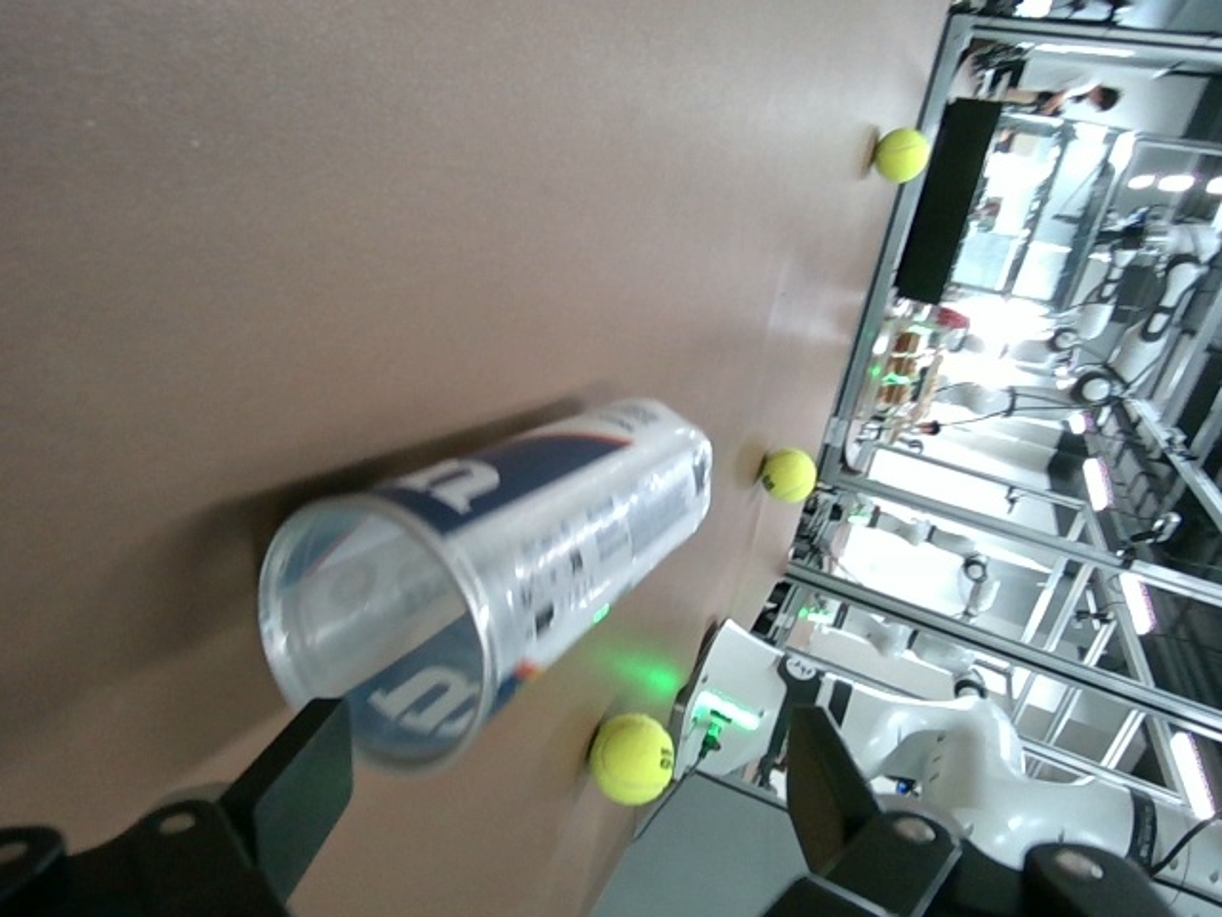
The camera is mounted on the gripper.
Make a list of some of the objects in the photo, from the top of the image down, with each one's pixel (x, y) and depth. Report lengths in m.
1. yellow tennis ball: [900, 155], 0.970 m
2. yellow tennis ball: [787, 474], 0.916 m
3. clear plastic tube container: [422, 600], 0.199 m
4. yellow tennis ball: [631, 757], 0.555 m

